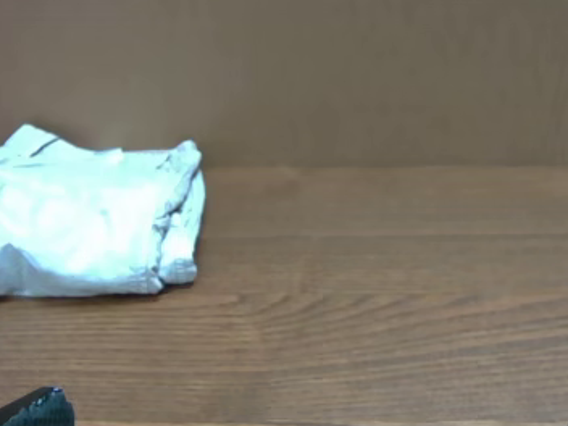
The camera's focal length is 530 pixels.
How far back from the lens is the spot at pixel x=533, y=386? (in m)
About 0.306 m
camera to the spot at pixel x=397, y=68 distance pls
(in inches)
About 21.9 in
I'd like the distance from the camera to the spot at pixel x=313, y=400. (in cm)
About 31.0 cm
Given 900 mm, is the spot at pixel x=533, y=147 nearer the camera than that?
Yes
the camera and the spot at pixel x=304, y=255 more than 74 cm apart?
No
